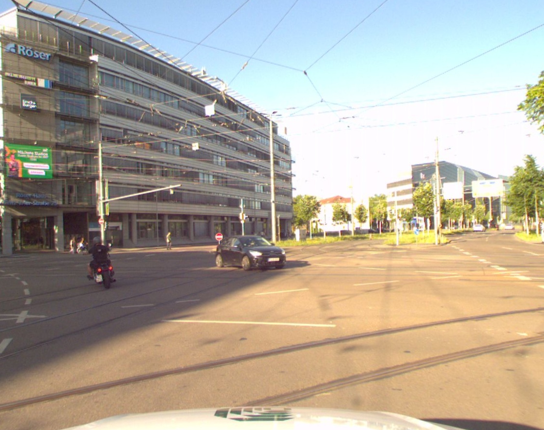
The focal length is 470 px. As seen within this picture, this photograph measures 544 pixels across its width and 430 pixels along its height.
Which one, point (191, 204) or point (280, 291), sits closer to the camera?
point (280, 291)

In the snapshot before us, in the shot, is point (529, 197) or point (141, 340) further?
point (529, 197)

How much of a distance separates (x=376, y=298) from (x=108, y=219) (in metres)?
50.4

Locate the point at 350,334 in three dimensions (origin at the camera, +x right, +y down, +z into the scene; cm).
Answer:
(111, 172, 686)

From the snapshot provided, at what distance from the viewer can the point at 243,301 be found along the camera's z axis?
10309mm

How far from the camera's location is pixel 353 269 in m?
17.7

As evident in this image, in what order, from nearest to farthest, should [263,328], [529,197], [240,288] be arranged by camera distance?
[263,328]
[240,288]
[529,197]

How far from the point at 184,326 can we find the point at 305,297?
12.3 feet

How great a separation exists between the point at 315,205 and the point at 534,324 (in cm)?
5249

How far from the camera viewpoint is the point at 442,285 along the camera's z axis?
12.2 m

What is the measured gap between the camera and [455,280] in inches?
513

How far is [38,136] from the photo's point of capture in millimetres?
47704

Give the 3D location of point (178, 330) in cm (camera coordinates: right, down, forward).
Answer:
(-150, 180, 723)

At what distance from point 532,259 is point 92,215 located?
46.4m

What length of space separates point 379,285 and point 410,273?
12.3 feet

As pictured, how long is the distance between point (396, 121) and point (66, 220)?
47158mm

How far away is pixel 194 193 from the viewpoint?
6766cm

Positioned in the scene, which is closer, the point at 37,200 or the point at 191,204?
the point at 37,200

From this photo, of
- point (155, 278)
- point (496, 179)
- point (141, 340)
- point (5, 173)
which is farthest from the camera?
point (496, 179)

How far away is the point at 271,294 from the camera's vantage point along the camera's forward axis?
1122 cm

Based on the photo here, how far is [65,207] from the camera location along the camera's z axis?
50.1 meters

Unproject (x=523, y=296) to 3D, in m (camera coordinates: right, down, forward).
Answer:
(5.09, 1.67, 9.88)

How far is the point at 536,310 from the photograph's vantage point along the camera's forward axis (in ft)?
27.8
